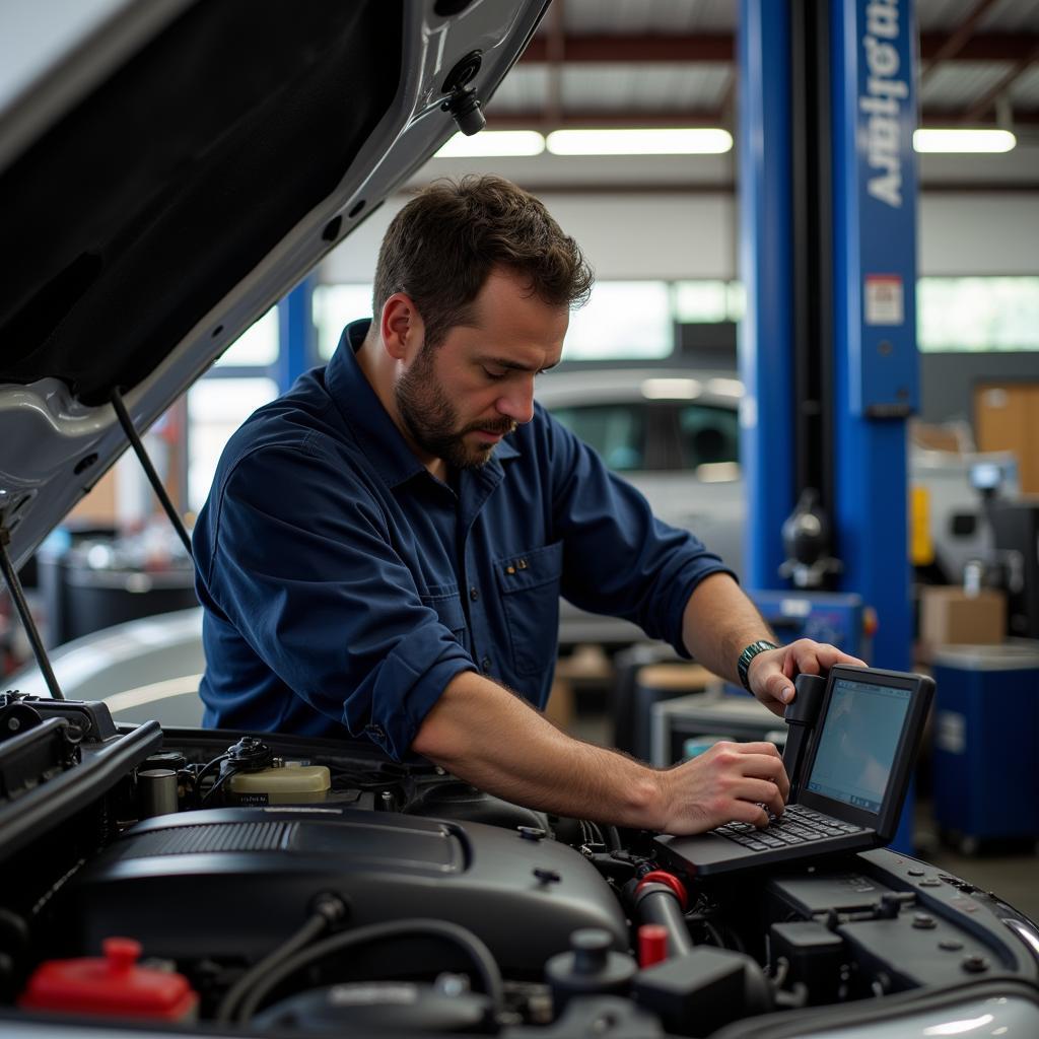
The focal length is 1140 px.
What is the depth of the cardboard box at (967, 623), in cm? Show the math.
Edges: (919, 622), (1006, 622)
Actual size: about 32.0 cm
Size in pixels = 1006 - 919 = 87 px
Distance from the camera = focal length * actual size / size in pixels = 1140 * 32.0 / 87 = 419.3 cm
